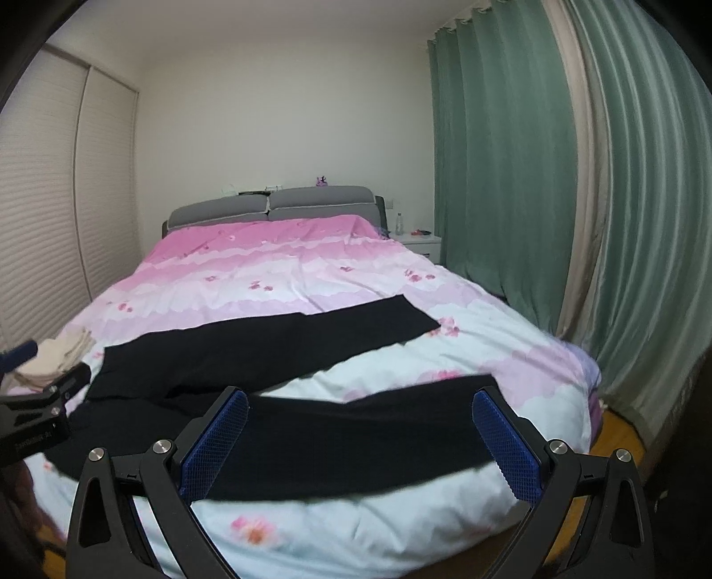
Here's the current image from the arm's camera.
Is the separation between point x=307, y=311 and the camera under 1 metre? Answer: Yes.
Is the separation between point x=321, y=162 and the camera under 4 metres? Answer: Yes.
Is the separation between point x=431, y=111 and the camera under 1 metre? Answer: No.
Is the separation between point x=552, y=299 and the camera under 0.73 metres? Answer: No.
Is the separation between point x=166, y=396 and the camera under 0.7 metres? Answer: Yes.
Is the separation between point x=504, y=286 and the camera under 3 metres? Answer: Yes.
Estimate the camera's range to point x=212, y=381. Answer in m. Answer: It's 0.47 metres away.
